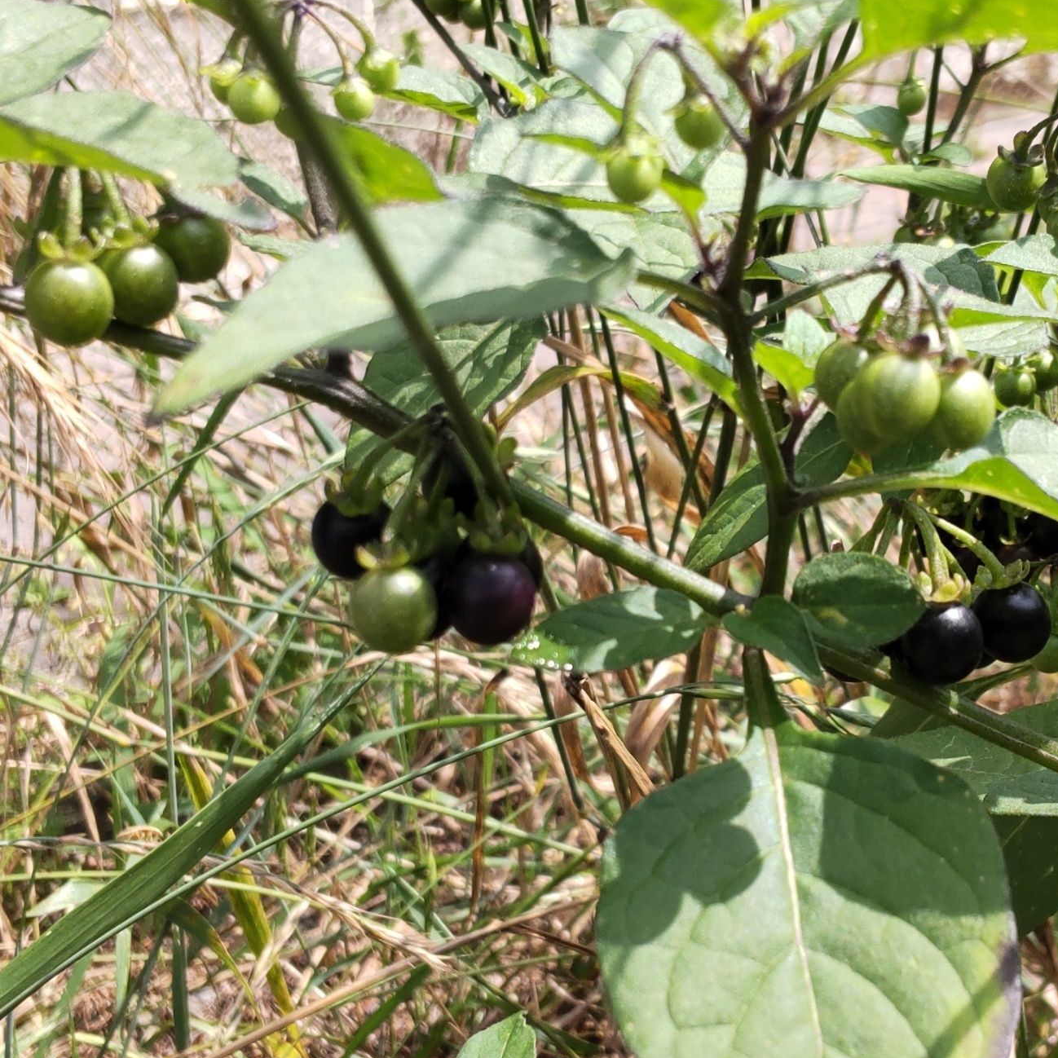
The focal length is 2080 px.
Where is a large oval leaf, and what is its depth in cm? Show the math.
Pixel: (439, 273)
Endpoints: (161, 395), (624, 256)
Apparent size = sqrt((624 - 161)^2 + (395 - 256)^2) = 483 px
True size: about 3.9 cm
Distance from the camera = focal length * true size / apparent size = 2080 * 3.9 / 483 = 16.8 cm
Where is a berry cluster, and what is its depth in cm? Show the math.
Pixel: (426, 563)
Endpoints: (311, 530), (533, 594)
Apparent size = sqrt((533 - 311)^2 + (594 - 530)^2) = 231 px
True size: about 2.2 cm
Distance from the camera = focal length * true size / apparent size = 2080 * 2.2 / 231 = 19.8 cm
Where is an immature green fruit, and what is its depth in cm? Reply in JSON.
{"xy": [897, 394], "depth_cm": 18.2}
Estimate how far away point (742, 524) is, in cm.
22.8
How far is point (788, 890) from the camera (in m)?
0.199
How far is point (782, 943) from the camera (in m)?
0.194
